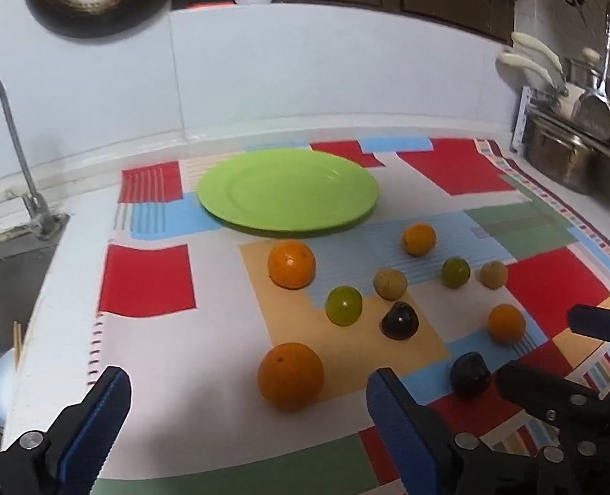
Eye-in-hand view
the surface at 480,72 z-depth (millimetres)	569
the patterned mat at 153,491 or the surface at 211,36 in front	patterned mat at 153,491
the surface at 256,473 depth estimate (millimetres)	160
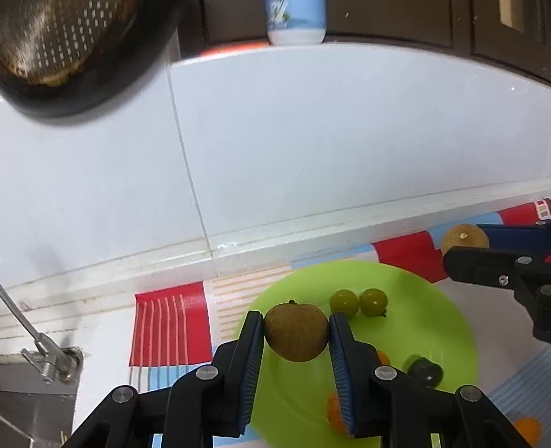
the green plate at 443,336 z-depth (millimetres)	213
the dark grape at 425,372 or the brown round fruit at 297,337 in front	brown round fruit
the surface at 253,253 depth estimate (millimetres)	314
